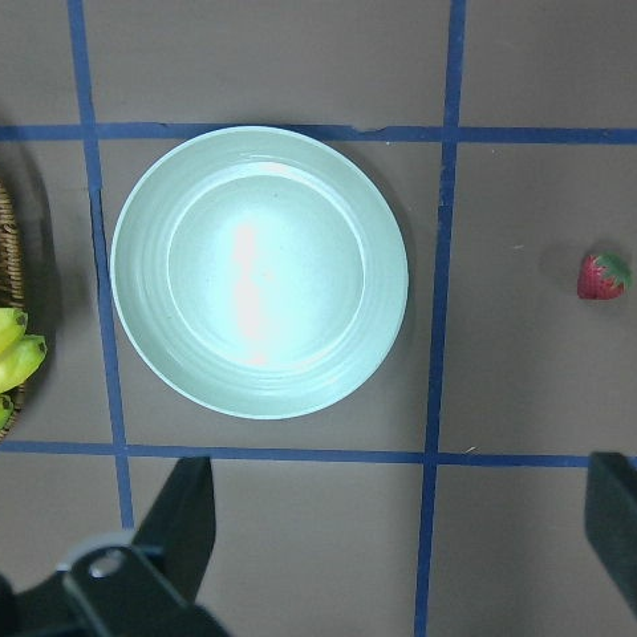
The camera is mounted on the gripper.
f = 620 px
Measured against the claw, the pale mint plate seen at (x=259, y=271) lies left.
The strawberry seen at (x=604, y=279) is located 28.8cm from the end effector's fingertips.
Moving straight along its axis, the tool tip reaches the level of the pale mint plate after 27.5cm.
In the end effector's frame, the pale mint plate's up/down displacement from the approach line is 1.3cm up.
